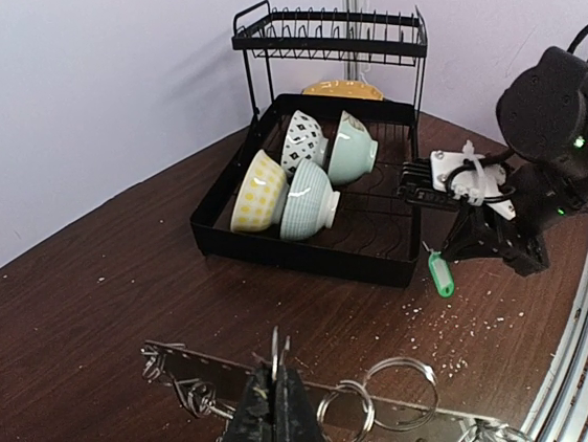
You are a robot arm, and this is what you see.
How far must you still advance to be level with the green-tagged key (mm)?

198 mm

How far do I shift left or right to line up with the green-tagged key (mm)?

right by 163 mm

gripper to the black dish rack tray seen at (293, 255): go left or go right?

right

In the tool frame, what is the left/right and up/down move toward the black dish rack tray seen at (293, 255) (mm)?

right by 20 mm; down by 140 mm

